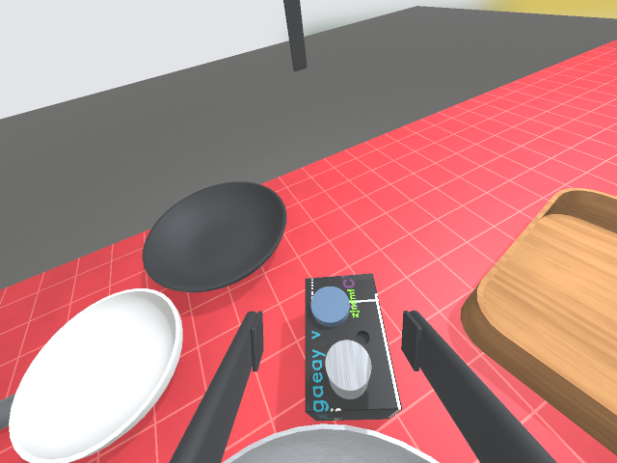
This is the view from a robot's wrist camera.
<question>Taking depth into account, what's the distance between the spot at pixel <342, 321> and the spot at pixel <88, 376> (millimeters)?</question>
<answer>232 mm</answer>
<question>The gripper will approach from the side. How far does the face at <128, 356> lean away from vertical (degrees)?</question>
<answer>90 deg</answer>
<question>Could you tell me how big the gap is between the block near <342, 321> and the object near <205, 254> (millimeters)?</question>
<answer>55 mm</answer>
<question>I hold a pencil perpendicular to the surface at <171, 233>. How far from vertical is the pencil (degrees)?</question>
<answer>48 deg</answer>
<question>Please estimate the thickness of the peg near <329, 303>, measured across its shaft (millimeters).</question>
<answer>26 mm</answer>
